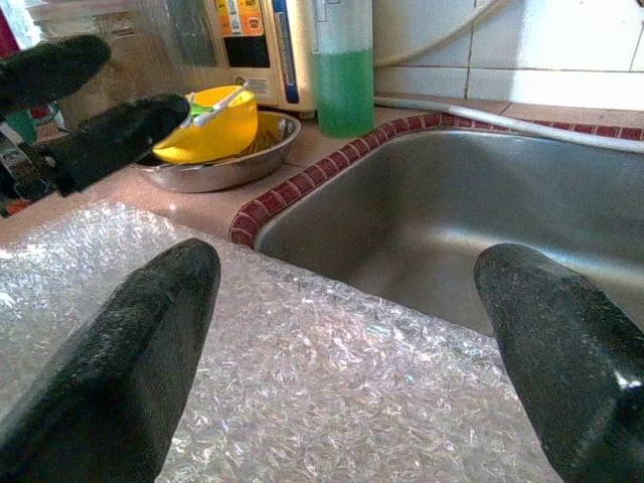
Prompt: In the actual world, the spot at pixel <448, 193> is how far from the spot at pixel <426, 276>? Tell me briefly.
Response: That's roughly 0.103m.

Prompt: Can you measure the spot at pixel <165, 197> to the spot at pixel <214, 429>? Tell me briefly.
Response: Estimated: 0.248m.

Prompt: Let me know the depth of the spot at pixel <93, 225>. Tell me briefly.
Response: About 0.271m.

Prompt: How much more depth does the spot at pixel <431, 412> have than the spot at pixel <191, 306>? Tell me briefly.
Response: 0.045m, approximately.

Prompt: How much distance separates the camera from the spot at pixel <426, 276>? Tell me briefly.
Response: The camera is 0.467m from the spot at pixel <426, 276>.

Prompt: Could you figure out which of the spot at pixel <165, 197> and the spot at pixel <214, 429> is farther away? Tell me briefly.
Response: Probably the spot at pixel <165, 197>.

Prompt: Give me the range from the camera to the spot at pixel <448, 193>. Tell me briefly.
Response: Somewhere near 0.483m.

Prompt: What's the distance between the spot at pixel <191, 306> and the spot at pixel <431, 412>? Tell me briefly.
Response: roughly 0.085m

